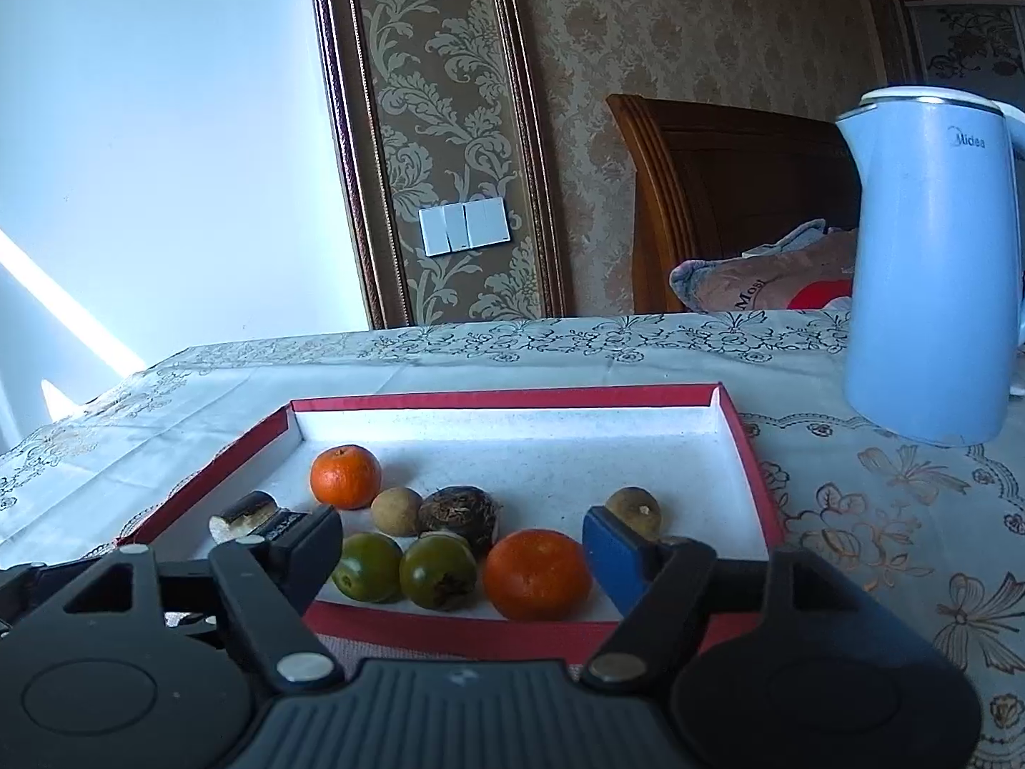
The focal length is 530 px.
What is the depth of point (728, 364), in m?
0.421
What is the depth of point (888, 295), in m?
0.268
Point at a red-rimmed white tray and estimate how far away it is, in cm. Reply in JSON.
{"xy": [550, 452], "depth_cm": 33.5}
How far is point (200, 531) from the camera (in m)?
0.299
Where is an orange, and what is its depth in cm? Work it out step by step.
Location: (344, 475)
Edges: (309, 477), (381, 477)
Size in pixels = 381 - 309 = 72 px
Real size ≈ 4.3 cm
Depth = focal length · real size / size in pixels = 530 · 4.3 / 72 = 31.7 cm
